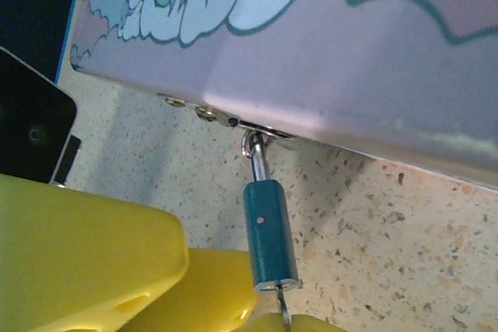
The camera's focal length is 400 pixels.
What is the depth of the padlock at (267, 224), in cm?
9.9
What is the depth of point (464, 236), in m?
0.103
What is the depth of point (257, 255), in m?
0.092
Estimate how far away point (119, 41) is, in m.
0.104
